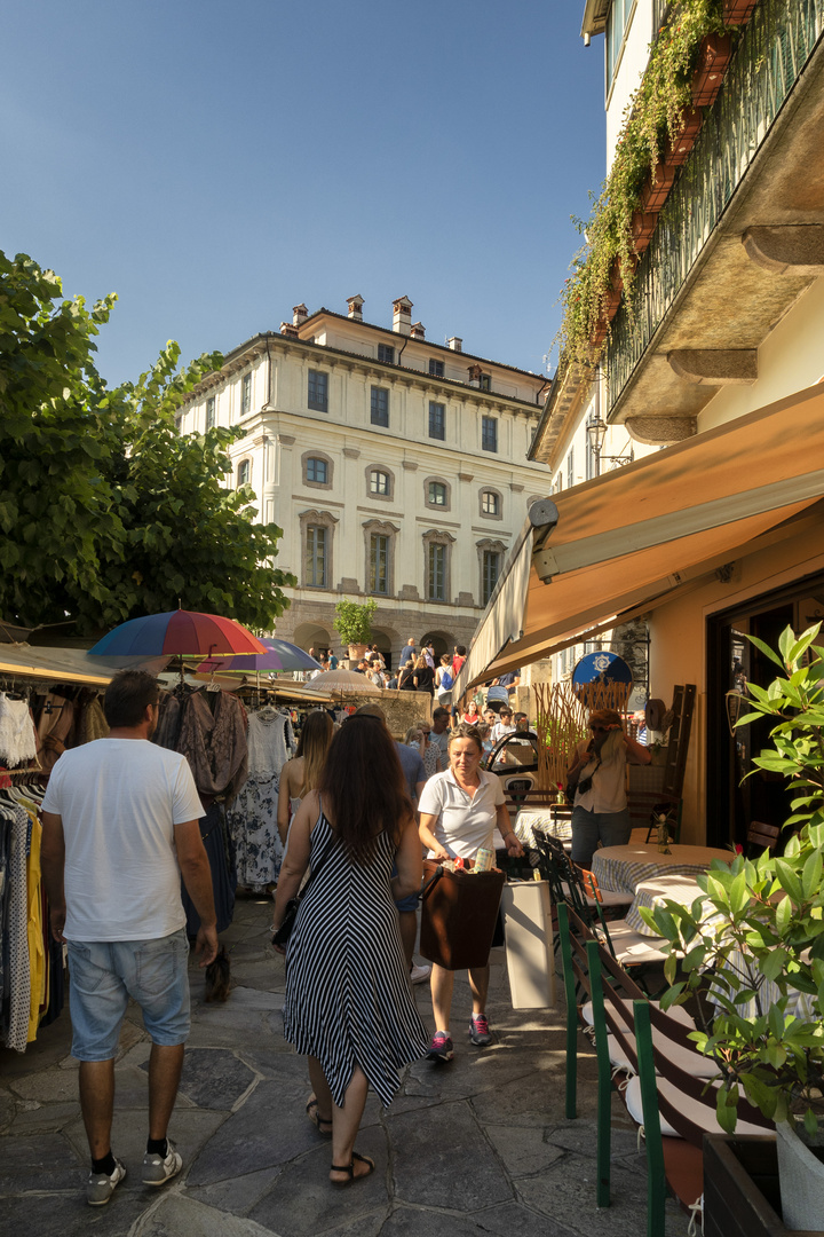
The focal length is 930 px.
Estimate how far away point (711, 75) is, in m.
4.758
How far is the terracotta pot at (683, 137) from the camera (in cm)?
523.8
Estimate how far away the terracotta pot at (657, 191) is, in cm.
576.6
